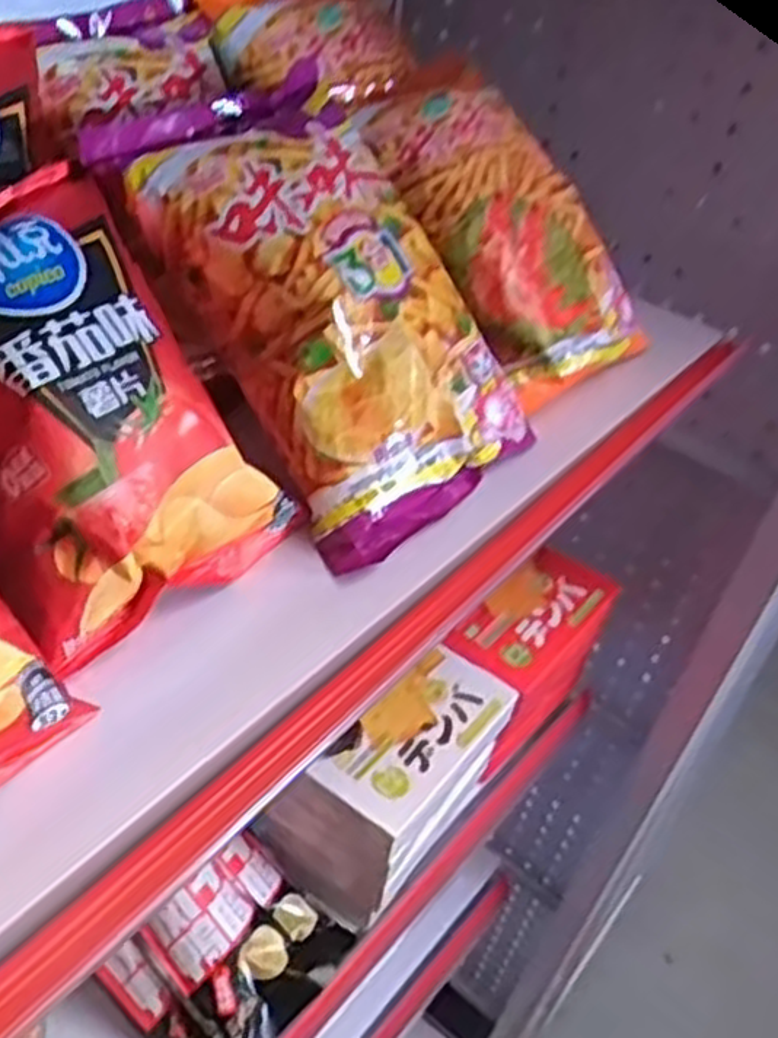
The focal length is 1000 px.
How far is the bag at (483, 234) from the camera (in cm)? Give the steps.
Opposite edges: (414, 69), (595, 374)
Actual size ≈ 18.9 cm
Size in the image = √((595 − 414)² + (374 − 69)²) = 355 px
Depth = focal length × actual size ÷ size in the image = 1000 × 18.9 ÷ 355 = 53.2 cm
